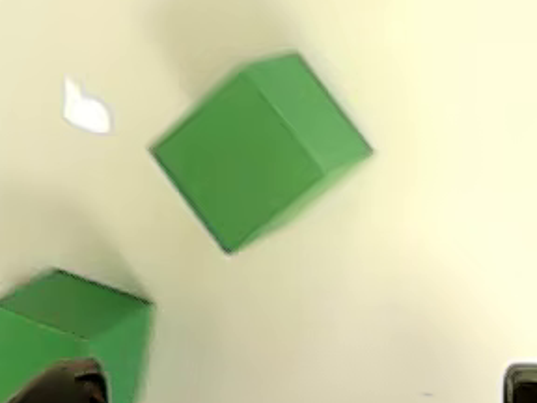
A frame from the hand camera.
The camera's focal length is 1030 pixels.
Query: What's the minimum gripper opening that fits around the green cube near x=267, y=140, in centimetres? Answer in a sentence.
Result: I'd estimate 2.8 centimetres.
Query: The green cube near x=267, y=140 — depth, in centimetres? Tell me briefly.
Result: 14.9 centimetres, roughly.
